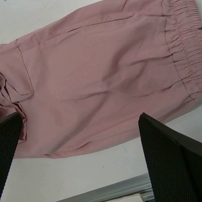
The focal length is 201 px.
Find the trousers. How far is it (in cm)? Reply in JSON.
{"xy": [98, 70], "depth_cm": 33.1}
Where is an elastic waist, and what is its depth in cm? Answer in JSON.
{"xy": [195, 54], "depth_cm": 27.5}
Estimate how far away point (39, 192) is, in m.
0.525
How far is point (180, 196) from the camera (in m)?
0.084
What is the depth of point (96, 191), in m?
0.445
